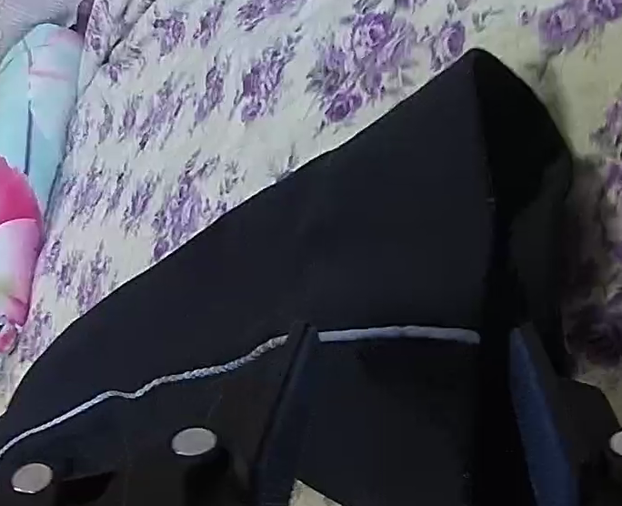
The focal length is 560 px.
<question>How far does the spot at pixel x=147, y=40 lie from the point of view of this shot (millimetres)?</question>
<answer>513 mm</answer>
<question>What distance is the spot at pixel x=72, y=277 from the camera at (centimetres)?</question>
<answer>50.6 cm</answer>
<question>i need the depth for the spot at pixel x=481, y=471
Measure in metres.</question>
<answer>0.119 m</answer>
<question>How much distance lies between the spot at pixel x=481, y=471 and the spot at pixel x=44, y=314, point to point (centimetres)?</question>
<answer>53.6 cm</answer>
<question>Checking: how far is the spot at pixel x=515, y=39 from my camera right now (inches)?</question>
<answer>7.0 in</answer>
